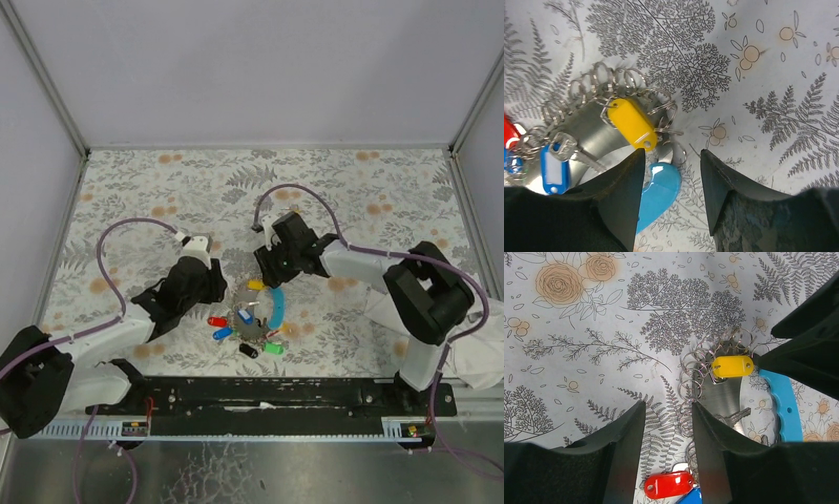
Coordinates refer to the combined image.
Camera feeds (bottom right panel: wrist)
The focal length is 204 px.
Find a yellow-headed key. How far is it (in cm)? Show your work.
Location: (732, 366)
Edge pixels: (732, 355), (733, 377)
Apparent size = √((733 − 732)² + (377 − 355)²) = 22 px
True size ≈ 2.3 cm
Depth = focal length × true size / apparent size = 204 × 2.3 / 22 = 21.3 cm
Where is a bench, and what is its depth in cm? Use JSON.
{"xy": [583, 320], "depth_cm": 18.6}
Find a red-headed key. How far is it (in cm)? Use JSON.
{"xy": [670, 485], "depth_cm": 19.3}
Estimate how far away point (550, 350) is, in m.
0.178
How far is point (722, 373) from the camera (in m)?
0.208
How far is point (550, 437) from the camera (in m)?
0.174
